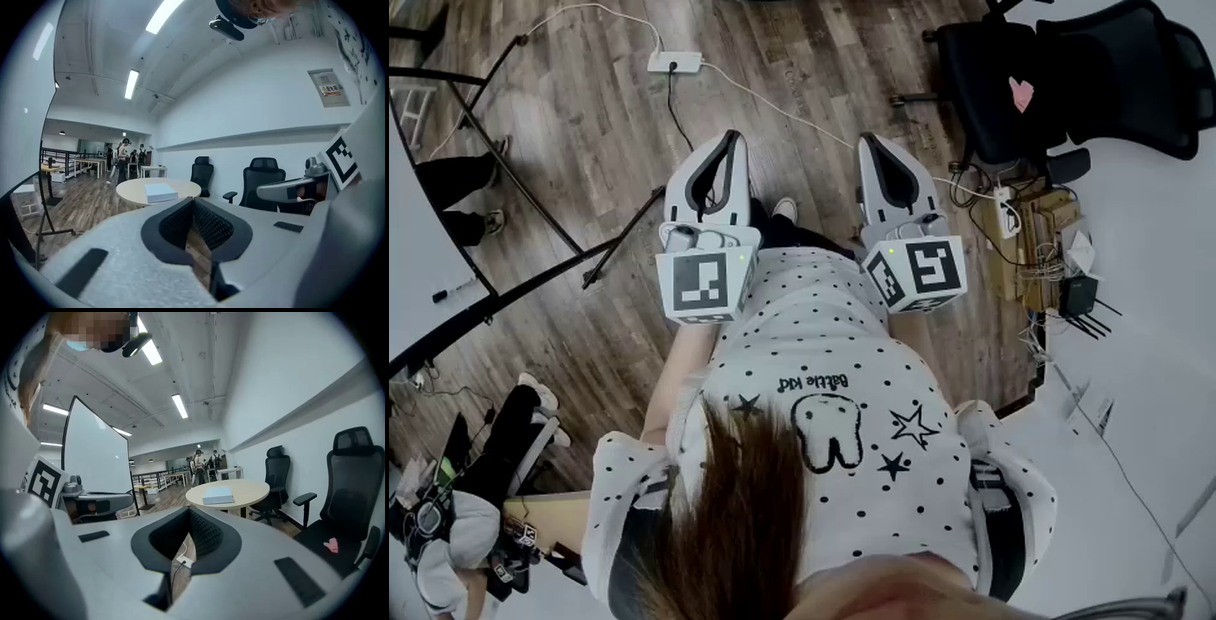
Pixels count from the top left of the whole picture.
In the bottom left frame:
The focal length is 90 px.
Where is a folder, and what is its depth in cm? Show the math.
Pixel: (218, 495)
Edges: (202, 497), (232, 494)
Size in pixels = sqrt((232 - 202)**2 + (497 - 494)**2) = 30 px
True size ~ 24.3 cm
Depth = focal length * true size / size in pixels = 90 * 24.3 / 30 = 72.9 cm
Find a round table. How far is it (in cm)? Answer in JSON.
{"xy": [252, 489], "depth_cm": 79.6}
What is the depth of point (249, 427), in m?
1.627
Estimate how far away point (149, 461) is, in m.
5.591
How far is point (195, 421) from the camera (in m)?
4.195
